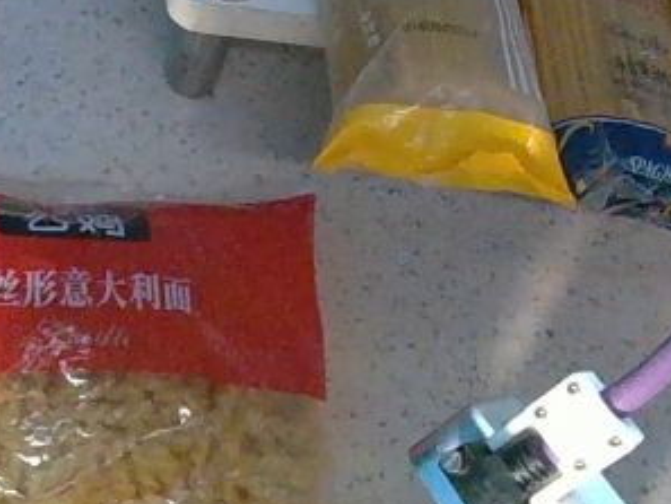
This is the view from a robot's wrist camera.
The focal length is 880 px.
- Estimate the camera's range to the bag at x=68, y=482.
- Looks like 0.248 meters.
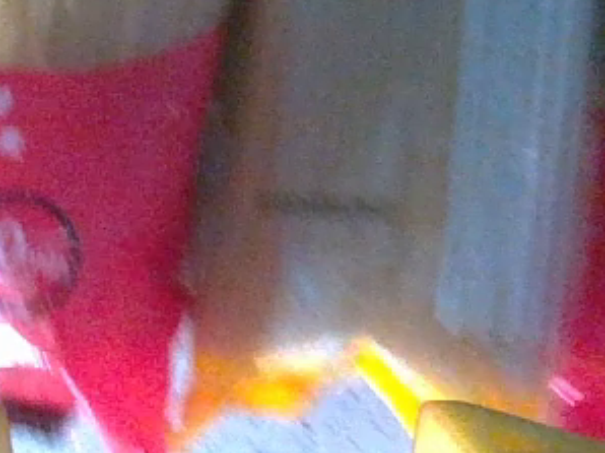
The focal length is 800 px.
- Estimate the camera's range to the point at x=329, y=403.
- Looks like 0.240 meters.
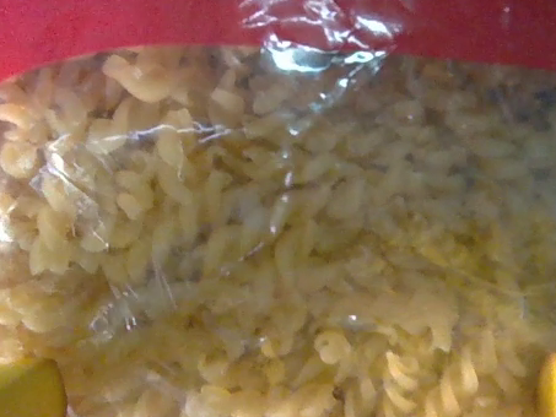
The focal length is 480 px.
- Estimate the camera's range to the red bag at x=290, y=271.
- Looks like 0.084 meters.
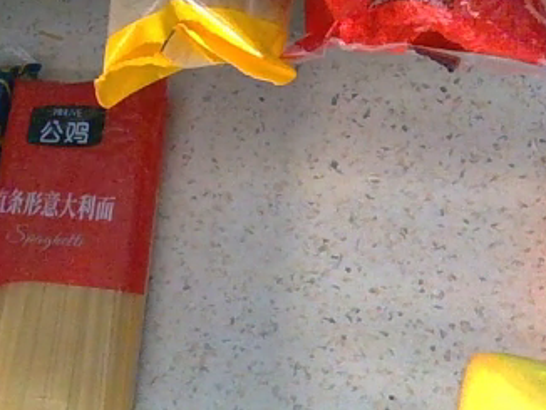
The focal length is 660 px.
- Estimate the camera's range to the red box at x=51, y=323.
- Looks like 0.281 meters.
